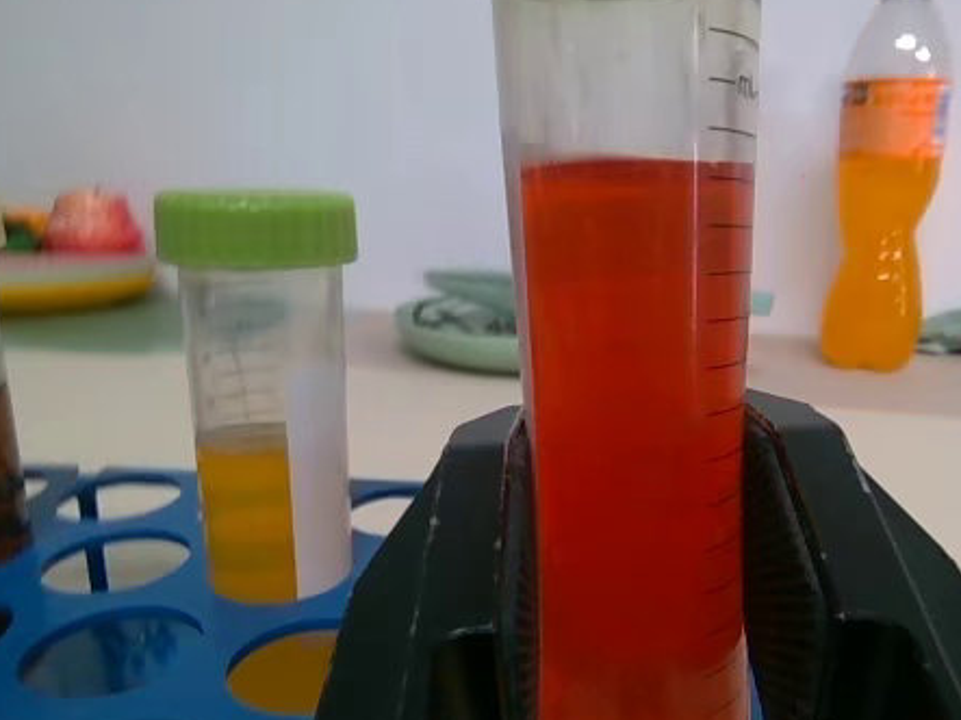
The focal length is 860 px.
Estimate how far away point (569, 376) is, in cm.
8.3
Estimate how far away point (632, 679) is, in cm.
9.2
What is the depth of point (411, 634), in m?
0.065
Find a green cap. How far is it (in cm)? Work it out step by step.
Location: (237, 226)
Endpoints: (155, 229), (354, 229)
Size in pixels = 354 - 155 = 199 px
Physical size ≈ 3.4 cm
Distance from the camera = focal length · physical size / size in pixels = 860 · 3.4 / 199 = 14.7 cm
